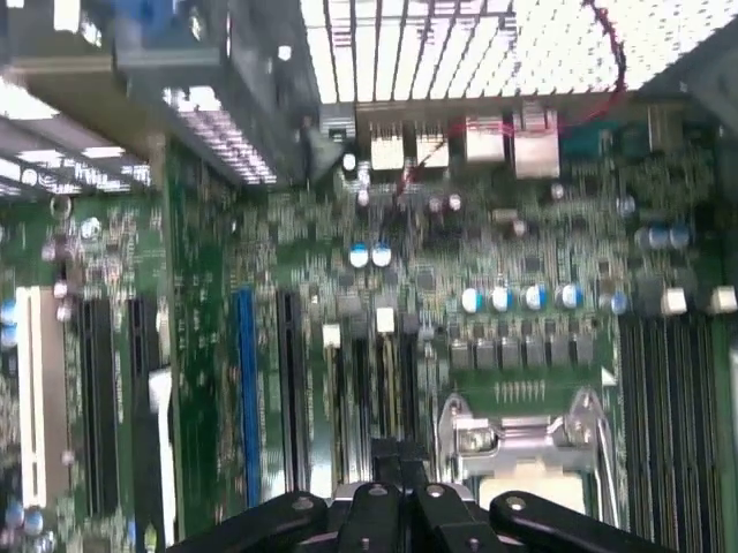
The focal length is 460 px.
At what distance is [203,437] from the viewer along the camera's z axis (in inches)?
5.47

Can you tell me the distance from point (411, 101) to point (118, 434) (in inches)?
7.04

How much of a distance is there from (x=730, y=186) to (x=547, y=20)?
0.132 metres

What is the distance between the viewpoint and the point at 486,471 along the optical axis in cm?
18.7

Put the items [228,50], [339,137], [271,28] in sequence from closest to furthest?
[228,50], [271,28], [339,137]

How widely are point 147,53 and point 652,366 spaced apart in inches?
8.19

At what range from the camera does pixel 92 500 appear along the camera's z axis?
0.600 feet

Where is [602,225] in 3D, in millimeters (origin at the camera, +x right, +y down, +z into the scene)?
(101, -25, 195)

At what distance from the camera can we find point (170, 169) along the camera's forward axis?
0.415 feet

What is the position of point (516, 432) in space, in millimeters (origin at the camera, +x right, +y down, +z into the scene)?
(62, 62, 189)

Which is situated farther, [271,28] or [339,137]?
[339,137]

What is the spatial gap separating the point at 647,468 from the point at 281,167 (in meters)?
0.194

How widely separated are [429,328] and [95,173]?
141mm

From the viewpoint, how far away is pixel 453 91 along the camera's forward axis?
0.505 feet

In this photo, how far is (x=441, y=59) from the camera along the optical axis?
0.131 metres

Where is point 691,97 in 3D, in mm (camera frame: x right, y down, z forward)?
(117, -67, 163)

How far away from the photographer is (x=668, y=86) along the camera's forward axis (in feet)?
0.515

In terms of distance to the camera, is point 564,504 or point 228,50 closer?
point 228,50

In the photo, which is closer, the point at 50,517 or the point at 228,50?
the point at 228,50

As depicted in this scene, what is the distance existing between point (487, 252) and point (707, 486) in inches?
5.34

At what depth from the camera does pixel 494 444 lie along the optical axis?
0.619 ft

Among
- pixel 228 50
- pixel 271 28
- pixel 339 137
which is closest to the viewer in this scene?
pixel 228 50

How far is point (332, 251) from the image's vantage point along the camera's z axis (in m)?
0.195
